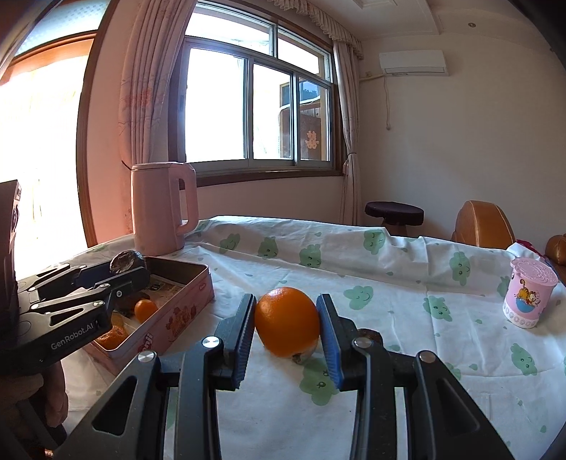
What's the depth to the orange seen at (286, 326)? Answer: 9.4 cm.
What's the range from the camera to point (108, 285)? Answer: 11.8 cm.
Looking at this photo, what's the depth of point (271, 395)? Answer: 15.2 cm.
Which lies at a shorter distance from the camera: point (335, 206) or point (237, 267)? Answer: Point (237, 267).
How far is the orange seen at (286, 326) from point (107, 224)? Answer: 121.1 cm.
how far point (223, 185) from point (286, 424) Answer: 137.3 cm.
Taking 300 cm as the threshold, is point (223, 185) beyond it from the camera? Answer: No.
